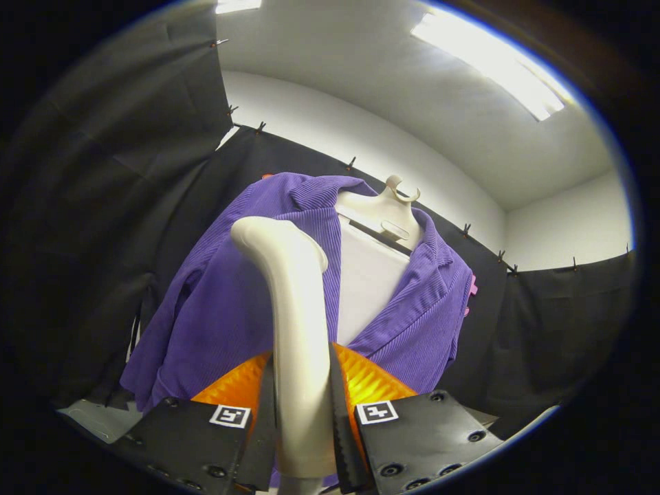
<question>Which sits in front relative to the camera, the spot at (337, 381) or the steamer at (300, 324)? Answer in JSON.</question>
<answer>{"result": "spot at (337, 381)"}</answer>
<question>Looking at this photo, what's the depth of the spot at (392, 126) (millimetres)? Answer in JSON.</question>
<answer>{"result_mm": 2215}</answer>
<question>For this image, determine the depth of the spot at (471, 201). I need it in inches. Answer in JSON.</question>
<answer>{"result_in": 85.9}</answer>
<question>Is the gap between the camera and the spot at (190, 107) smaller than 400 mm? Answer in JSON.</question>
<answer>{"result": false}</answer>
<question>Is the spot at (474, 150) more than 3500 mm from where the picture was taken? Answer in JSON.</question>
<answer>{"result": false}</answer>
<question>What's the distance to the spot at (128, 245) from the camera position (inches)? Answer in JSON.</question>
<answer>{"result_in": 24.3}</answer>
